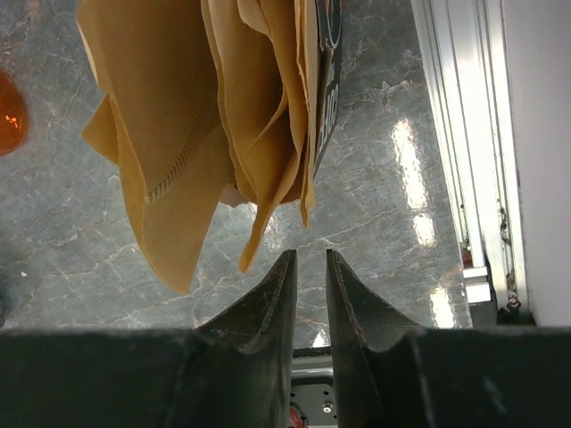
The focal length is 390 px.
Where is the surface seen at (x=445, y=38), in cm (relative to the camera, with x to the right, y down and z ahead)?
(11.1, -12.2, 25.7)

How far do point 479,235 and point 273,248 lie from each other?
0.19 m

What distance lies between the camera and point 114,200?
377 mm

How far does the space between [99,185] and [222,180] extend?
0.24 meters

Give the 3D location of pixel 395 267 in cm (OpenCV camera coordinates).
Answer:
(9.8, 4.7, 33.4)

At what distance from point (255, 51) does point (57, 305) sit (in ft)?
1.53

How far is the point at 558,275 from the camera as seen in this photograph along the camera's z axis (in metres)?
0.25

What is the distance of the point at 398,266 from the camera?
0.33 meters

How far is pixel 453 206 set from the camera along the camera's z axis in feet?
1.00

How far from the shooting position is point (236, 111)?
117mm

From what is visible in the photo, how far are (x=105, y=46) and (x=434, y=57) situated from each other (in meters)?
0.23

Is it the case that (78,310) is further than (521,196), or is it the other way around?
(78,310)

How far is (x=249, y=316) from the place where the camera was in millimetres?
86

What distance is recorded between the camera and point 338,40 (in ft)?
0.78

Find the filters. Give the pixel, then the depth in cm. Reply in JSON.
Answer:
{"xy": [198, 117], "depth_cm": 13.1}

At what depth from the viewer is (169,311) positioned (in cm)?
43.1

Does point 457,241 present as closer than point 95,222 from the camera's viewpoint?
Yes

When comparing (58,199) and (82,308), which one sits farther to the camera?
(82,308)
